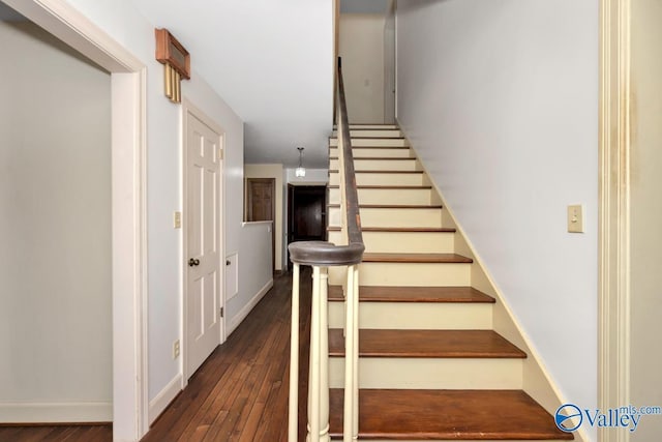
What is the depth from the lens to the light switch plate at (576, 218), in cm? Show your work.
Edges: (574, 204), (575, 233)
Actual size parallel to the image plane ≈ 10.5 cm
Apparent size = √((575 - 574)² + (233 - 204)²) = 29 px
Focal length ≈ 300 px
Depth = focal length × actual size / apparent size = 300 × 10.5 / 29 = 108.6 cm
